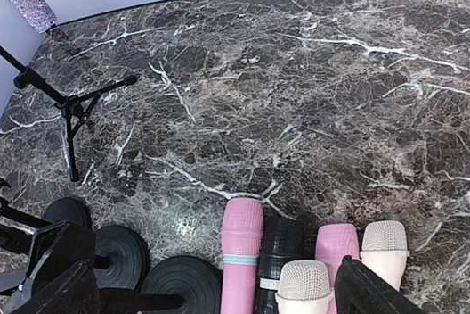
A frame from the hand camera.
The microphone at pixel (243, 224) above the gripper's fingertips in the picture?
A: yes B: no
A: yes

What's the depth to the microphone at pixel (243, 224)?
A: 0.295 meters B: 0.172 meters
A: 0.295 meters

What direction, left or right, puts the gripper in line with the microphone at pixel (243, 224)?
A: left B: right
B: right

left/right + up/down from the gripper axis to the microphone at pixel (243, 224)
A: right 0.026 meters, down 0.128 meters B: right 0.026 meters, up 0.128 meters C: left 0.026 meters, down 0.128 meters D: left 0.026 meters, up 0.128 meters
A: right 0.026 meters, down 0.128 meters

